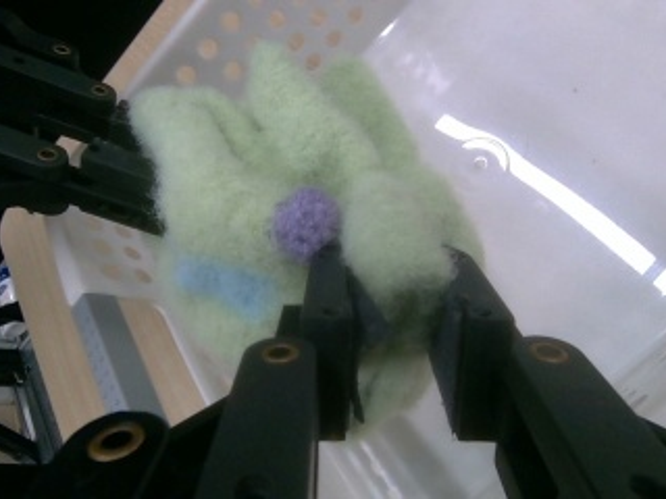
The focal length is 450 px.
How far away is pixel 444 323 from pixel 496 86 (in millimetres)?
158

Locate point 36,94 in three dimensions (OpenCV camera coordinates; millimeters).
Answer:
(-98, -51, 151)

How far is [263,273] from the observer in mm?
100

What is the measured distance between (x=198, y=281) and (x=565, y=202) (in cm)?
14.4

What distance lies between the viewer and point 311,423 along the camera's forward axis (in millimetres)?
54

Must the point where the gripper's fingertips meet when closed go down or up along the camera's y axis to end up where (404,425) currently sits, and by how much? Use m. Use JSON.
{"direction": "down", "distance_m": 0.066}

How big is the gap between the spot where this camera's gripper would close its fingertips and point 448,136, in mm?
120

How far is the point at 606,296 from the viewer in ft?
0.532

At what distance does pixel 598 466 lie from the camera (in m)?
0.047

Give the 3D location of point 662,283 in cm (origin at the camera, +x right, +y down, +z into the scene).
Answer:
(11.6, 1.2, 15.5)

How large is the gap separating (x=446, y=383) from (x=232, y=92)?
0.615 feet

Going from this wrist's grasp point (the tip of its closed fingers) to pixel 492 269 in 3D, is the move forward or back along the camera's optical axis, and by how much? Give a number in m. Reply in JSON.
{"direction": "forward", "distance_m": 0.072}

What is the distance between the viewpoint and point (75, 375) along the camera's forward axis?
291 millimetres

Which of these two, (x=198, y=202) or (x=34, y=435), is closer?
(x=198, y=202)

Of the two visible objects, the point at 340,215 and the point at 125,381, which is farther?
the point at 125,381

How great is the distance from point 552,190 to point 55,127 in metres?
0.188

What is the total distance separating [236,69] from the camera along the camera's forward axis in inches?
8.47

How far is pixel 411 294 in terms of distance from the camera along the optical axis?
8.4 centimetres

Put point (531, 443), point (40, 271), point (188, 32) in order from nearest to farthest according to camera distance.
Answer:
1. point (531, 443)
2. point (188, 32)
3. point (40, 271)

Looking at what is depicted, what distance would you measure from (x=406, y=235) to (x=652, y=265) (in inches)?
4.84

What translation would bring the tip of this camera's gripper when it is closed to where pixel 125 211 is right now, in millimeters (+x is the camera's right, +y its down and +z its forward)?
(-74, -18, 25)

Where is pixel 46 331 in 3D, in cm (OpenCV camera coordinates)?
(-19.9, 5.7, 31.8)

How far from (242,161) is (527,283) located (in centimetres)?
12.5

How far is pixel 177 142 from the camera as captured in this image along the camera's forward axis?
108mm

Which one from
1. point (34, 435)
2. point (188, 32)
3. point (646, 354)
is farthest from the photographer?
point (34, 435)

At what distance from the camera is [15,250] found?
0.362 m

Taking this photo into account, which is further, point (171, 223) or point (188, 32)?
point (188, 32)
